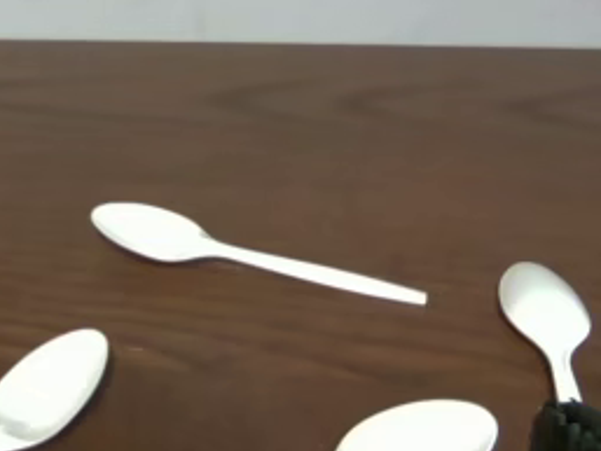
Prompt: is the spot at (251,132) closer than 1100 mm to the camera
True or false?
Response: true

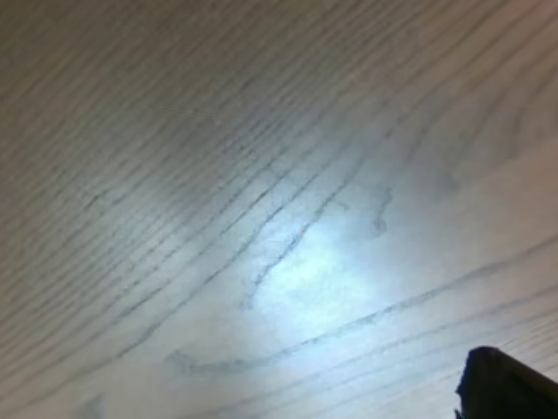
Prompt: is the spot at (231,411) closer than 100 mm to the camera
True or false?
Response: false

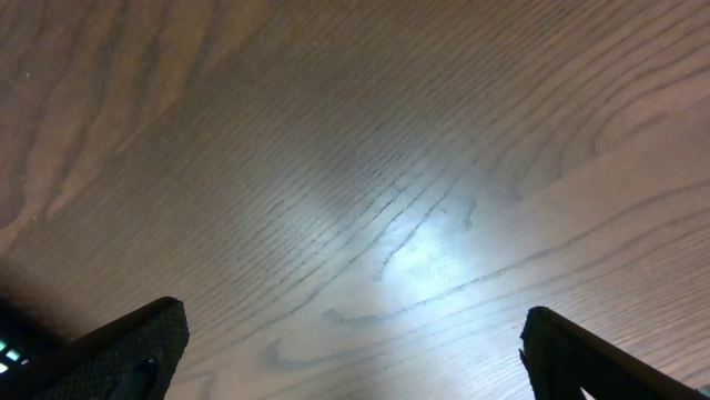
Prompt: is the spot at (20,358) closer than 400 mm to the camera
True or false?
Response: true

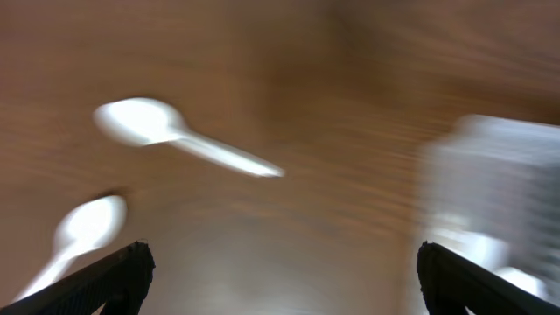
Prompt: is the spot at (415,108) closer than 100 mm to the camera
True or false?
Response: false

